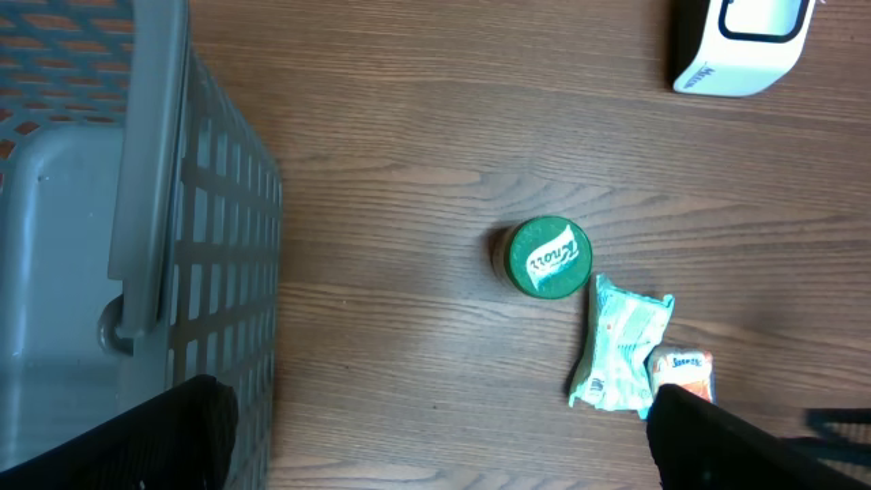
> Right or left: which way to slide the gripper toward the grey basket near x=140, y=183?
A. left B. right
A
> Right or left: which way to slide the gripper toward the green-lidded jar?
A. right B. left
A
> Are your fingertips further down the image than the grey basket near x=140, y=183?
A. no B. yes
B
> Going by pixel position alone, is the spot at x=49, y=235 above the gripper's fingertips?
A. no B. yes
B
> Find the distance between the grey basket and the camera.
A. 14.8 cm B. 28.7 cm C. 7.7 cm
A
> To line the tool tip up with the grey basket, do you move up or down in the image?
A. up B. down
A
